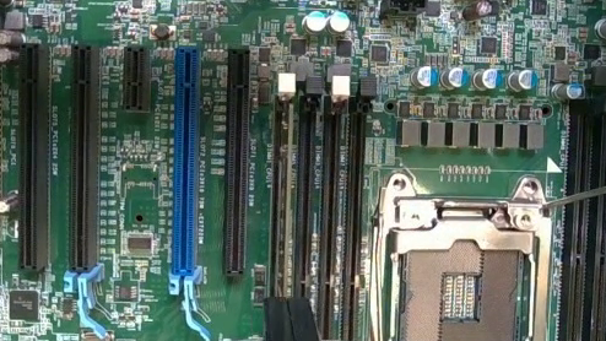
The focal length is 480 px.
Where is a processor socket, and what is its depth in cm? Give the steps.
Location: (461, 266)
Edges: (377, 280), (549, 285)
Apparent size = √((549 − 377)² + (285 − 280)²) = 172 px
Real size ≈ 7.5 cm
Depth = focal length × real size / apparent size = 480 × 7.5 / 172 = 20.9 cm
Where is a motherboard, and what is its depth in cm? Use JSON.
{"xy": [183, 136], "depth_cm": 19.3}
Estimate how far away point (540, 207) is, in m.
0.202
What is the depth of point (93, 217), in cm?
19.9
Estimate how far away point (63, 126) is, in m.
0.200
